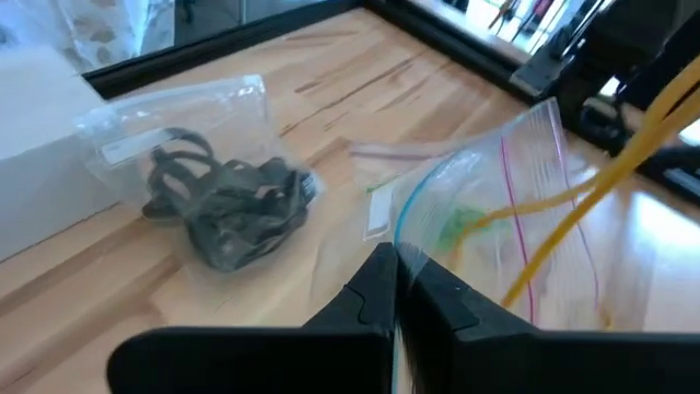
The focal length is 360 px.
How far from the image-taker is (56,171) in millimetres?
228

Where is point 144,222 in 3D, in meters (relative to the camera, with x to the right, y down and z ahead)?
(-0.168, 0.018, 0.283)

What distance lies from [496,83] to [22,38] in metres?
1.315

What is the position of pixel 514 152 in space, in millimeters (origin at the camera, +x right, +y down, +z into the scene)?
(203, -60, 445)

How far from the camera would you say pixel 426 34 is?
1.873 feet

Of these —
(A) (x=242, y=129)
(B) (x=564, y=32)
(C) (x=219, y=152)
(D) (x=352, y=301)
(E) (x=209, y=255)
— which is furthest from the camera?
(B) (x=564, y=32)

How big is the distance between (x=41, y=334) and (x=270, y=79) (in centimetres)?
32.7

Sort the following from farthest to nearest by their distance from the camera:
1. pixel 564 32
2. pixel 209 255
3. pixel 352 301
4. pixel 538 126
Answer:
pixel 564 32 → pixel 538 126 → pixel 209 255 → pixel 352 301

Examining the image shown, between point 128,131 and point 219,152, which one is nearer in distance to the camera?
point 128,131

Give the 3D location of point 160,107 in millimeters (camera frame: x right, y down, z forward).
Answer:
(-147, -70, 267)

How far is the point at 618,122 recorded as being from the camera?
1.609 ft

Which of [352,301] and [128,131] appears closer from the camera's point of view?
[352,301]

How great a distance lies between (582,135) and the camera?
501 mm

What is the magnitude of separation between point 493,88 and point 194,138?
1.458 feet

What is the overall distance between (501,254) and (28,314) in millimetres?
371

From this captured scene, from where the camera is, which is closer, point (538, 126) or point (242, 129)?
point (242, 129)

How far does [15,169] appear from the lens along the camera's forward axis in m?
0.209

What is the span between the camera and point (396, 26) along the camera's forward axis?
23.33 inches

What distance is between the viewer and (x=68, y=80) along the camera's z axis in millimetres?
247

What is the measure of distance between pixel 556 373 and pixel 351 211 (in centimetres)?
30.2

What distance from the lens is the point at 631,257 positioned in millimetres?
380

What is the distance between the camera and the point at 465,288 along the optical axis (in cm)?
7.4

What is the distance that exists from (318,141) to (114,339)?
249 millimetres
